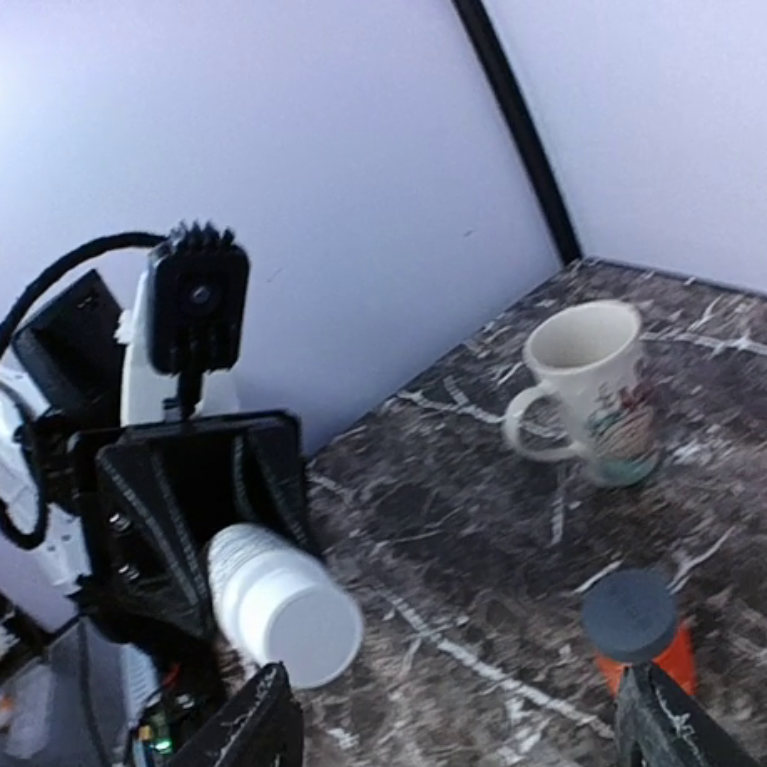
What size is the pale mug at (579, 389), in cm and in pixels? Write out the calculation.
Physical size ≈ 12.8 cm
Edge pixels: (579, 304), (579, 458)
Size in the image = 458 - 304 = 154 px
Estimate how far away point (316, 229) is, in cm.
69.5
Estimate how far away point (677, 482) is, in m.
0.458
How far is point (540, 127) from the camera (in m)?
0.778
